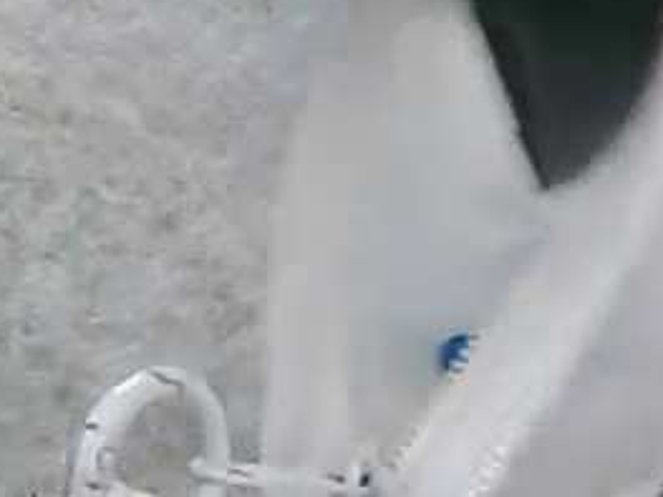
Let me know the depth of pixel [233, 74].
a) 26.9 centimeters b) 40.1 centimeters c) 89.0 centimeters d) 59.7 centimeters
b
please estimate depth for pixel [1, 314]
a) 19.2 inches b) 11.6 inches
b
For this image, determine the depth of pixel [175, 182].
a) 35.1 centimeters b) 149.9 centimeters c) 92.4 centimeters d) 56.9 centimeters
a
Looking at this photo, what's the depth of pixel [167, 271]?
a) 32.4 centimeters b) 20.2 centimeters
a
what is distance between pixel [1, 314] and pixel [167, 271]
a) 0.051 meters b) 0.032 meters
a
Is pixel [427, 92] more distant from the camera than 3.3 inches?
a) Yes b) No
a
